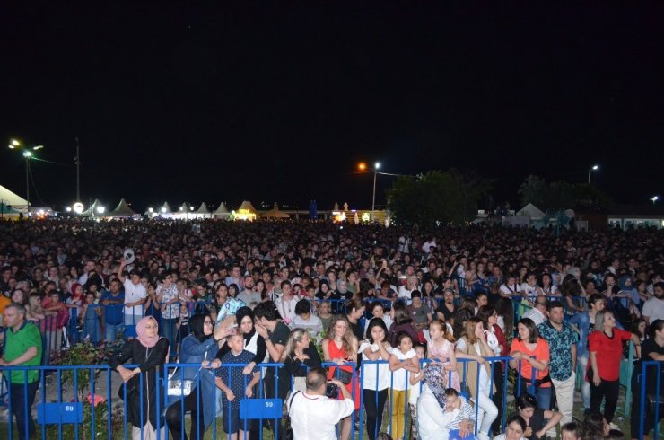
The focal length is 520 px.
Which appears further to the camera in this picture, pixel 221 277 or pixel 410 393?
pixel 221 277

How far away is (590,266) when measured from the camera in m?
12.6

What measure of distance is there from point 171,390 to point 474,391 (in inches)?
123

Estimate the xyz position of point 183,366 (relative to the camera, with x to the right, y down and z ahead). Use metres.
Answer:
(-1.39, 1.37, 4.87)

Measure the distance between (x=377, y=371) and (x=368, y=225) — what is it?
103 ft

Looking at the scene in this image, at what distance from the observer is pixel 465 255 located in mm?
13938

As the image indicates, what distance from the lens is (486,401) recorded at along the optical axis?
528 cm

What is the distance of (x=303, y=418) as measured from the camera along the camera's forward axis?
4.09 metres

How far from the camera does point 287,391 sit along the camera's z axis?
5.11 m

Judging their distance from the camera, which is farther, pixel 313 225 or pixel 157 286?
pixel 313 225

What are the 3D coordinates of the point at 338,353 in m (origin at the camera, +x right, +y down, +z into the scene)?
(0.07, 1.43, 5.58)

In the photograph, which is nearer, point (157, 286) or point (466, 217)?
point (157, 286)

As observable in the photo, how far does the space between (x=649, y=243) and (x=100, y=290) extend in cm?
1920

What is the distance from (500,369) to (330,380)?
222 centimetres

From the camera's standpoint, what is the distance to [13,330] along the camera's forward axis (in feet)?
18.0

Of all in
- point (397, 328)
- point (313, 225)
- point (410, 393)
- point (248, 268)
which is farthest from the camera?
point (313, 225)

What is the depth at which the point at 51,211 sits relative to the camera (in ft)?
216

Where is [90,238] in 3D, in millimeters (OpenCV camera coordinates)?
(-9781, 744, 21078)

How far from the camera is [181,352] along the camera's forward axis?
17.7 ft

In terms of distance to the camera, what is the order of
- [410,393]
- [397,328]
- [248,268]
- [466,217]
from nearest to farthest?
1. [410,393]
2. [397,328]
3. [248,268]
4. [466,217]

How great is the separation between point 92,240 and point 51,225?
47.2ft

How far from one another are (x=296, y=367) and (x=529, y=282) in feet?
21.7

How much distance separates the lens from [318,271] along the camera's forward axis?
1256 cm
